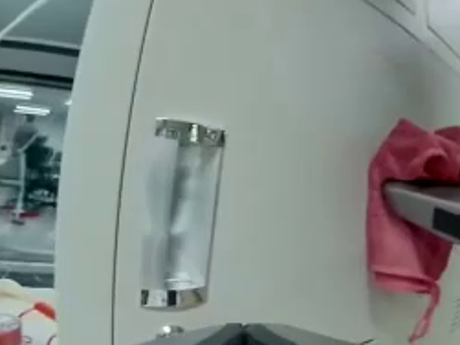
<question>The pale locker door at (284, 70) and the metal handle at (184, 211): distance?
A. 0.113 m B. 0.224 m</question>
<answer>A. 0.113 m</answer>
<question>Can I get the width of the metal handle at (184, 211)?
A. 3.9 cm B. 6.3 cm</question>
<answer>A. 3.9 cm</answer>
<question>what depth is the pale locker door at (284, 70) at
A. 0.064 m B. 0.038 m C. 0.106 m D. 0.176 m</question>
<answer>D. 0.176 m</answer>
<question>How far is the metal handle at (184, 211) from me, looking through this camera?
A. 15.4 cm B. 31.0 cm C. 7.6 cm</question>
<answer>A. 15.4 cm</answer>
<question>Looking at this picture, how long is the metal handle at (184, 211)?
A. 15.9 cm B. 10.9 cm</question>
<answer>B. 10.9 cm</answer>
